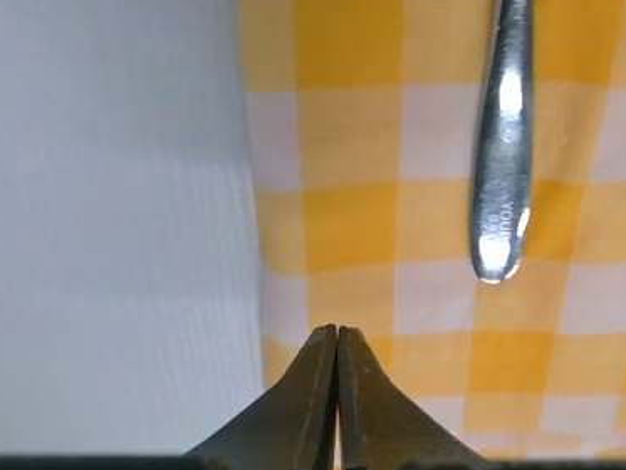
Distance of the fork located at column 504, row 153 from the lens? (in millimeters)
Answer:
162 millimeters
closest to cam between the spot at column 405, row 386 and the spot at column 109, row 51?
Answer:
The spot at column 109, row 51
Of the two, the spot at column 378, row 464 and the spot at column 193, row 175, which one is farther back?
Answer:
The spot at column 193, row 175
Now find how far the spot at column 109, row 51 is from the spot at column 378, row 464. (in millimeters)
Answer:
129 millimeters
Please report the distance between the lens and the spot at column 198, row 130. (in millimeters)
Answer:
172 millimeters
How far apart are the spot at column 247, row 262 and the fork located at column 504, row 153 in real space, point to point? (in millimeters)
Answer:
78 millimeters
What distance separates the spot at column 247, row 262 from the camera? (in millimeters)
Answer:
192 millimeters
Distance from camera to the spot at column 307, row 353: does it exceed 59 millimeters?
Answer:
Yes
